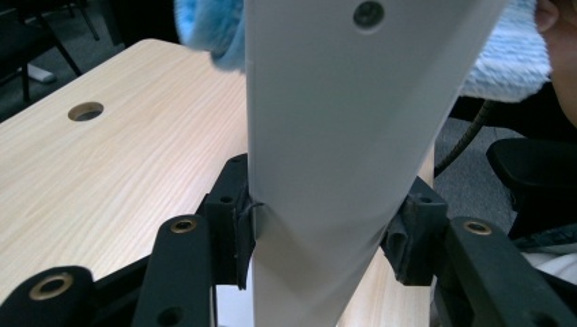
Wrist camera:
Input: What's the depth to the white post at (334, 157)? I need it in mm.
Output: around 71mm
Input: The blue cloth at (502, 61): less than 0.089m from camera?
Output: nope
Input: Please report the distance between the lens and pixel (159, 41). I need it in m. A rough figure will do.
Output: around 0.62m
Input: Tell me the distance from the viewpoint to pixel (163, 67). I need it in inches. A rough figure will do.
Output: around 22in
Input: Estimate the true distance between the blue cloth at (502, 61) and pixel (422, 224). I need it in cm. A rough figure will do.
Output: around 8cm
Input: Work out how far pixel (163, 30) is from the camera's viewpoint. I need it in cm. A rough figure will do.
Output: around 141cm
